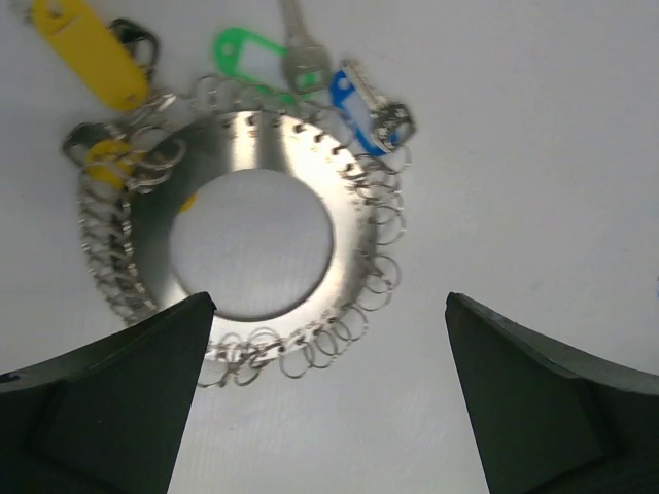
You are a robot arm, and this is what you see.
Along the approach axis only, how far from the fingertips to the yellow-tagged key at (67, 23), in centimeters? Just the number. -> 7.6
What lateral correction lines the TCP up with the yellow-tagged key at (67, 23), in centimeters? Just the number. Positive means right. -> -9.5
